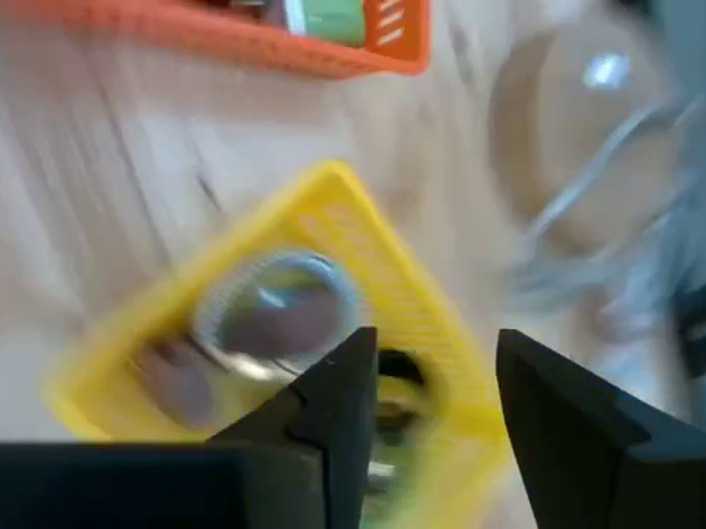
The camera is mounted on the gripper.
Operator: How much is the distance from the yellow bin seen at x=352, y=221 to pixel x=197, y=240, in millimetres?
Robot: 67
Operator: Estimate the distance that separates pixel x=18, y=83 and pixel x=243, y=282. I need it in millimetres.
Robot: 105
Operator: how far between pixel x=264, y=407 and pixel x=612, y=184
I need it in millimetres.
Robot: 262
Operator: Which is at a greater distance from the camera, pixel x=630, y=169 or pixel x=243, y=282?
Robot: pixel x=630, y=169
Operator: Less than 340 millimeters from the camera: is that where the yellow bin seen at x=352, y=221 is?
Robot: Yes.
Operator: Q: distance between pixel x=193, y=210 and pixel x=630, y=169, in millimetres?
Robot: 241
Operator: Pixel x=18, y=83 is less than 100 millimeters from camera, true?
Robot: No.
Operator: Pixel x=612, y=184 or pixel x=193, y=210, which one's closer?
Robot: pixel x=193, y=210
